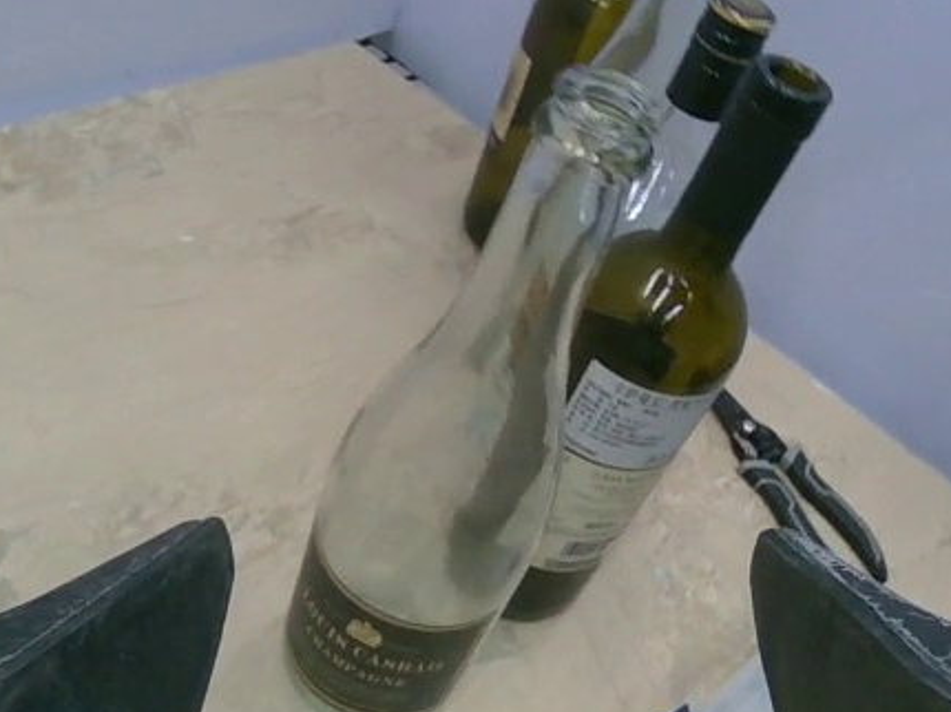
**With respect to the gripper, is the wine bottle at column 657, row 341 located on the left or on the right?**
Right

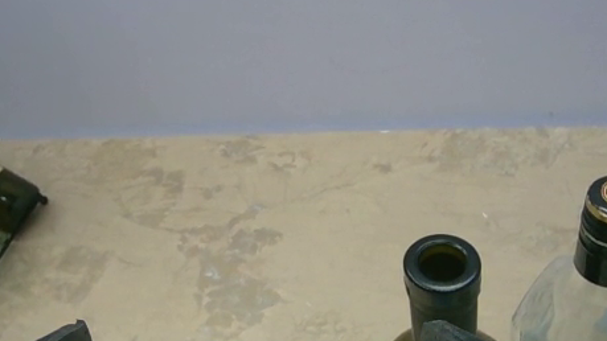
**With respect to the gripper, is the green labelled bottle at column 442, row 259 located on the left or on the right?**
Right

